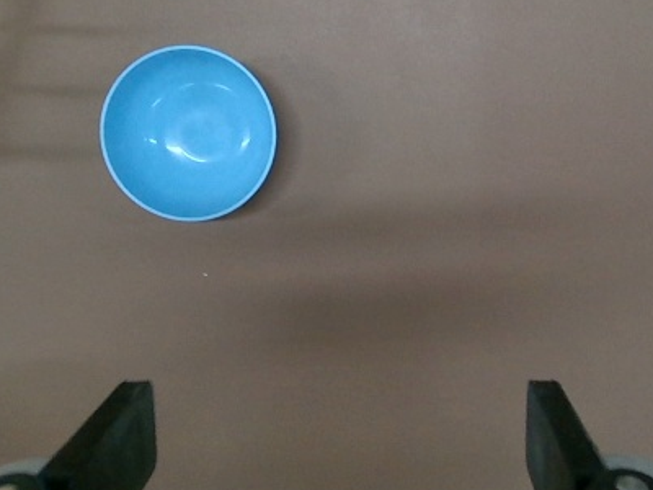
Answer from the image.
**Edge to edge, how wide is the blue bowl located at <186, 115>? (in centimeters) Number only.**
13.2

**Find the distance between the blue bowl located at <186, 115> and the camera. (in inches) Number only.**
20.3

